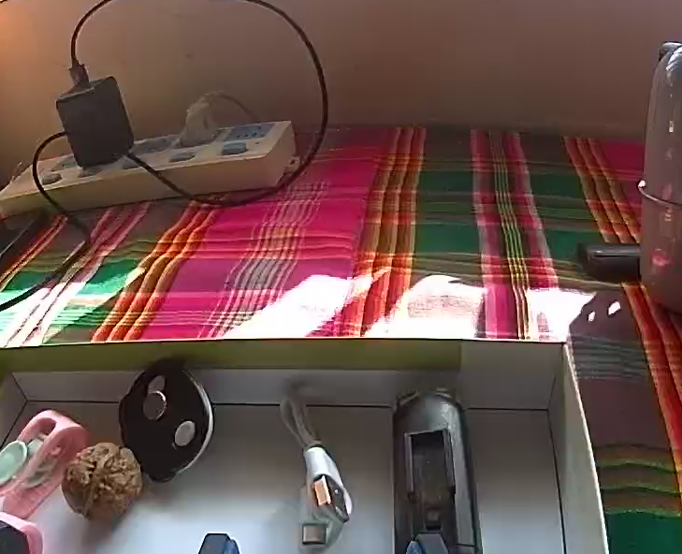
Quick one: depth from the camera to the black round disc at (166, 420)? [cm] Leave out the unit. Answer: 19.8
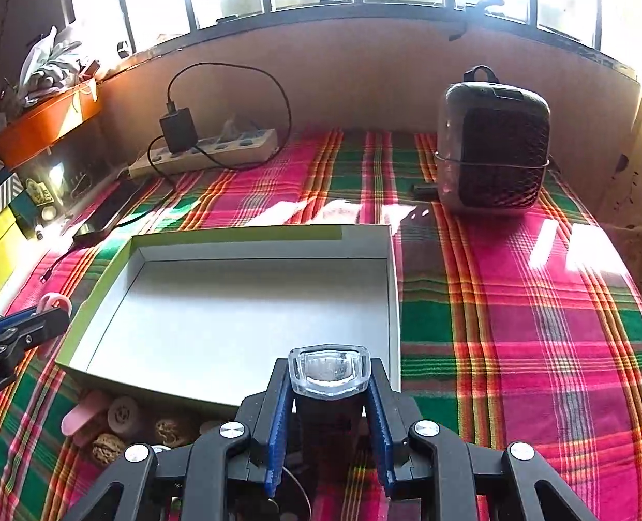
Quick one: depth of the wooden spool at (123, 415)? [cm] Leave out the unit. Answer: 15.4
